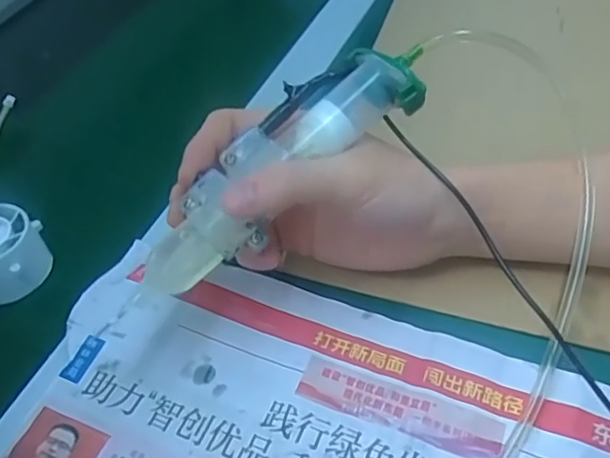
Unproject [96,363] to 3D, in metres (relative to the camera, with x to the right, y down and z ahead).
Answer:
(-0.109, 0.070, 0.318)

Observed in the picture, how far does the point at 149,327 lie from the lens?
330 millimetres

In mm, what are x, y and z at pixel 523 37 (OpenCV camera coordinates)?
(321, -282, 895)

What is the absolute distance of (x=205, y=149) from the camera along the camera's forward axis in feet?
0.968

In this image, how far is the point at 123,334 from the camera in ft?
1.074

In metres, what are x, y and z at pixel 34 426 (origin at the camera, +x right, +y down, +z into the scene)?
(-0.132, 0.096, 0.297)

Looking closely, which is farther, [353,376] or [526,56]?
[526,56]

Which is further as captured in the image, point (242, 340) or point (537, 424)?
point (242, 340)

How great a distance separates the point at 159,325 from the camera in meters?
0.330

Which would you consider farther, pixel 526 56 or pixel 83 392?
pixel 526 56

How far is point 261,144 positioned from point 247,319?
0.327 ft

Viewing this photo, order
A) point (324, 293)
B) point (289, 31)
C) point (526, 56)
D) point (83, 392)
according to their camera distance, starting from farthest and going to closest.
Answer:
point (289, 31)
point (526, 56)
point (324, 293)
point (83, 392)

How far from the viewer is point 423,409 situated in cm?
29.3

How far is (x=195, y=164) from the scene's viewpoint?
29.1 cm

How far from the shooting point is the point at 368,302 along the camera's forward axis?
33.7cm

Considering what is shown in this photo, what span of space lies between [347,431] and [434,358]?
0.060m

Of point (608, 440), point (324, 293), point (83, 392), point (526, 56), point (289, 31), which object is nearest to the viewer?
point (608, 440)

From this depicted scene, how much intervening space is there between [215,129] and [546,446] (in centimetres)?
21.6

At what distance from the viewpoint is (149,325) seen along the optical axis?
0.330 meters

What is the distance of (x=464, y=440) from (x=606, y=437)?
6.4 cm

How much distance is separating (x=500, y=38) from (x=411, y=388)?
729 millimetres

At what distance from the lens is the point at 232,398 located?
30.3 cm

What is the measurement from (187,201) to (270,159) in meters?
0.043
